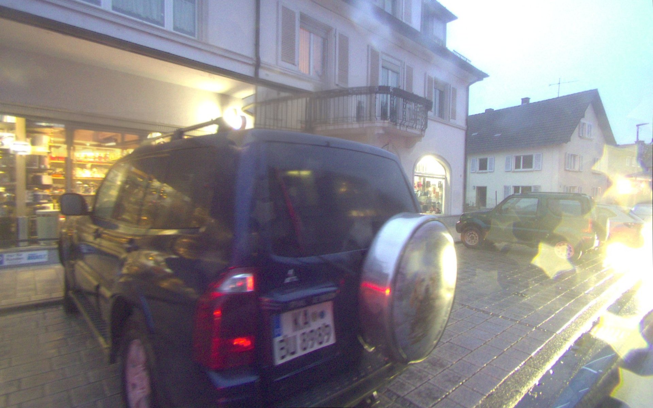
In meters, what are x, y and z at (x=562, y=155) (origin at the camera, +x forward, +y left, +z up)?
(25.30, -17.97, 3.19)

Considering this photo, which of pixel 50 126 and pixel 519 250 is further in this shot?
pixel 519 250

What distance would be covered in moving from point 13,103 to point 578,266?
453 inches

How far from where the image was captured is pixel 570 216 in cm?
832

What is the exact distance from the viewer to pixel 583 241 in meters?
8.21

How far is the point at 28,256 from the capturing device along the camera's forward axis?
5.64 metres

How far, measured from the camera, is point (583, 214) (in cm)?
818

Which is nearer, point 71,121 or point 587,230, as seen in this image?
point 71,121

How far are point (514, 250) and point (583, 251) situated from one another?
1.69 meters

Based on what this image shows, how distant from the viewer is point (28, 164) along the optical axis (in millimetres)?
6066

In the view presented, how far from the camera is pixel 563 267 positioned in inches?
303

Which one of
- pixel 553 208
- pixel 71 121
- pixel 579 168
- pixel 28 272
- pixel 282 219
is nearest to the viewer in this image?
pixel 282 219

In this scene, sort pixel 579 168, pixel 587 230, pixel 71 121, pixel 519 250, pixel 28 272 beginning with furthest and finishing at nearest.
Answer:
1. pixel 579 168
2. pixel 519 250
3. pixel 587 230
4. pixel 71 121
5. pixel 28 272

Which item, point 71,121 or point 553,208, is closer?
point 71,121

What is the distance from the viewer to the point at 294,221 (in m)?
2.39

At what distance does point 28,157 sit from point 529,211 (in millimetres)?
11186

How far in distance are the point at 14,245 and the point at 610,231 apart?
40.7ft

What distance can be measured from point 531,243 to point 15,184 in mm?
11471

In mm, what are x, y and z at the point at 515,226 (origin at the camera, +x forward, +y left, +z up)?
(9114, -5223, -688)

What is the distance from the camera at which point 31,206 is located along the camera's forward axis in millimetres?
6452

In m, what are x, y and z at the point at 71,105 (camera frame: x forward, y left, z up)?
(6.02, 4.47, 1.62)

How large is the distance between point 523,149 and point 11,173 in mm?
31217

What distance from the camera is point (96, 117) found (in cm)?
631
